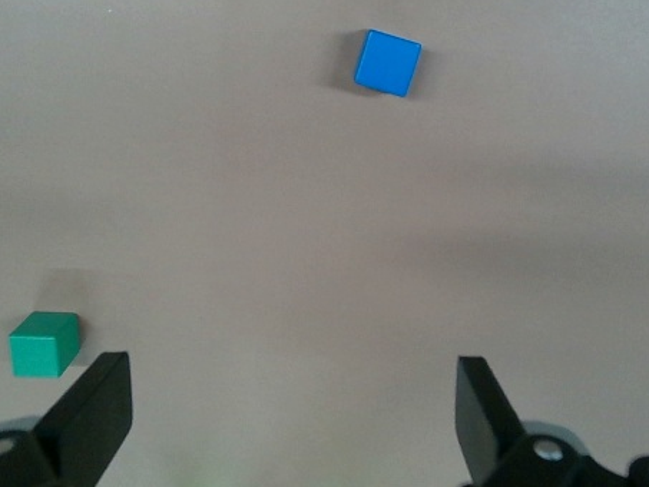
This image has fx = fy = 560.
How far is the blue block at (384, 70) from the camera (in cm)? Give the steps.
Actual size ≈ 5.1 cm
Opposite edges: (379, 91), (395, 36)
Size in the image = √((395 - 379)² + (91 - 36)²) = 57 px
Distance = focal length × actual size / size in the image = 560 × 5.1 / 57 = 50.1 cm
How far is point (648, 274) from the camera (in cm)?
60.8
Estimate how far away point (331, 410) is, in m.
0.645
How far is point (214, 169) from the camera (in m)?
0.570
